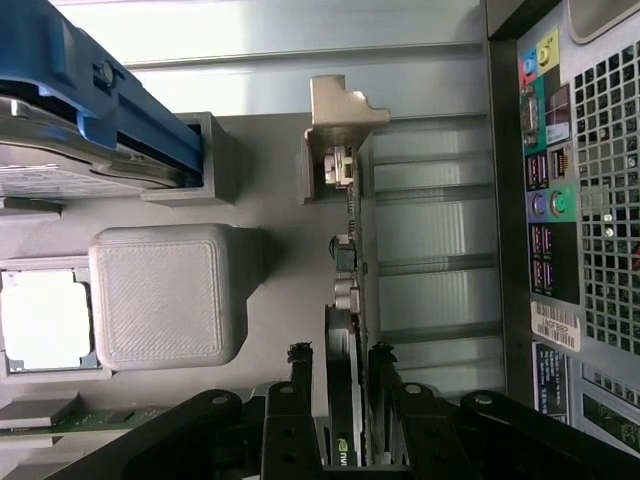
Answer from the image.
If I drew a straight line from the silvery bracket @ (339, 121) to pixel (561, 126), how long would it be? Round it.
5 inches
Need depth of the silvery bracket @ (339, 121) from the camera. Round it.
That's 4 inches.
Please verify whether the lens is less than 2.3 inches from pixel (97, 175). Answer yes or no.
No
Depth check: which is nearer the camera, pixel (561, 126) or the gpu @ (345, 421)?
It's the gpu @ (345, 421).
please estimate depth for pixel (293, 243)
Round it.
The camera is 8 inches from pixel (293, 243).
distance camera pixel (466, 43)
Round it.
Maybe 8 inches.
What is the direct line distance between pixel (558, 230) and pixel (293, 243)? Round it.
I get 5 inches.
